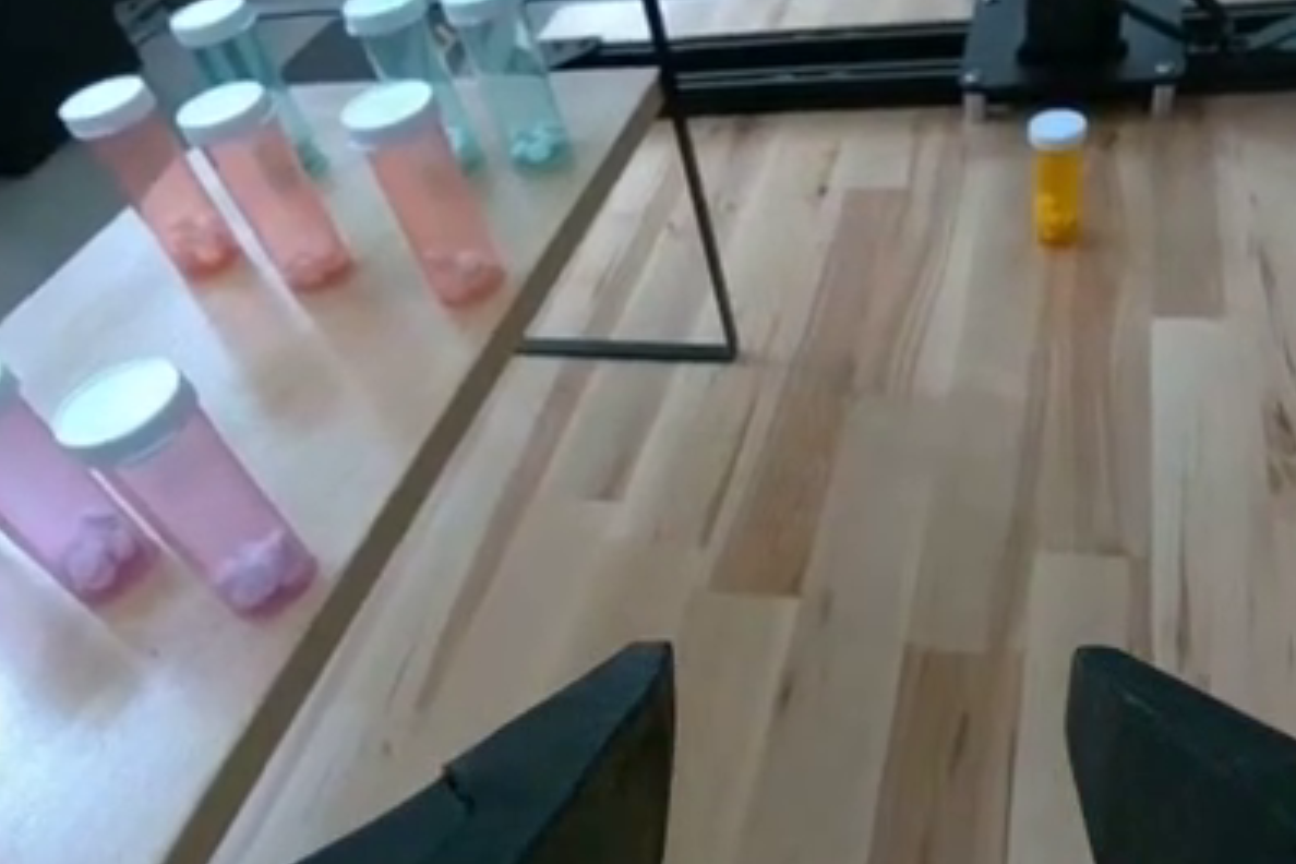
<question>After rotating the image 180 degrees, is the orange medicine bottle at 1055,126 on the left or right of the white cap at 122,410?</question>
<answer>left</answer>
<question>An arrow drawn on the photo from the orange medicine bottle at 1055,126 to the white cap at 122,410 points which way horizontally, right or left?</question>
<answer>left</answer>
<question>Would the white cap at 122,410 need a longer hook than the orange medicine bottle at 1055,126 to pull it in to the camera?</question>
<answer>no</answer>
